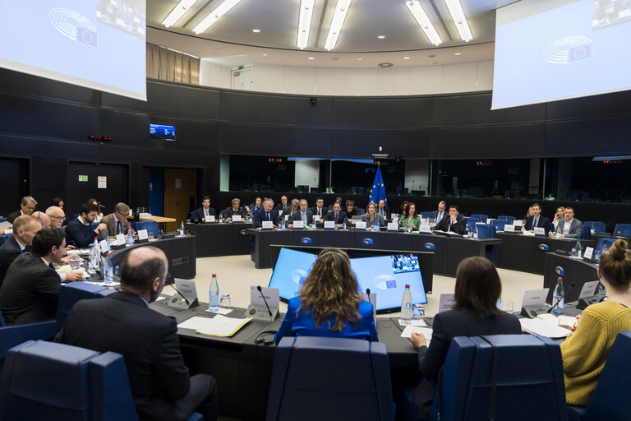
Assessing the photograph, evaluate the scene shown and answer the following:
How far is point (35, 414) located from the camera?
5.04 ft

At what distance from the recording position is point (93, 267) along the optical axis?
13.7 feet

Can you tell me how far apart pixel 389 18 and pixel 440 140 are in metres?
3.55

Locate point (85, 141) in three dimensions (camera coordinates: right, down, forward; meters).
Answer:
(-4.87, -1.47, 9.00)

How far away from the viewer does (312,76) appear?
1375 centimetres

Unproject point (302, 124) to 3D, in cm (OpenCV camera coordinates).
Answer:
(-36, -240, 1188)

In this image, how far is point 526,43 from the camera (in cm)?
862

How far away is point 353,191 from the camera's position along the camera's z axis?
40.0 feet

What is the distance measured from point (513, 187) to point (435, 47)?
4230mm

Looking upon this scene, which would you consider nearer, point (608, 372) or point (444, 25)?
point (608, 372)

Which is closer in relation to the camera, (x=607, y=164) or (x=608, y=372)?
(x=608, y=372)

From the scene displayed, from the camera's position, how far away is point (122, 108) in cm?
960

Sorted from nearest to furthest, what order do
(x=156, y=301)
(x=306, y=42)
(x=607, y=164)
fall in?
(x=156, y=301)
(x=607, y=164)
(x=306, y=42)

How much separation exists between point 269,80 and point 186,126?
3.87 m

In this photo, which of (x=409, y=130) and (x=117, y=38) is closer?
(x=117, y=38)

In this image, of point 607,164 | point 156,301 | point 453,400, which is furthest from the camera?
point 607,164

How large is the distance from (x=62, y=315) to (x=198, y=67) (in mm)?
12016

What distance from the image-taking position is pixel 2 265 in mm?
3422

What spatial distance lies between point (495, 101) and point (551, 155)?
2.03m

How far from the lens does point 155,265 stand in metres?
2.00

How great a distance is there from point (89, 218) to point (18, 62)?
241 cm

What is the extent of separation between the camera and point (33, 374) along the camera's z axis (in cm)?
151

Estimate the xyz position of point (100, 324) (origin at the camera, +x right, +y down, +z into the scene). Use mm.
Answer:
(-912, 483, 1801)
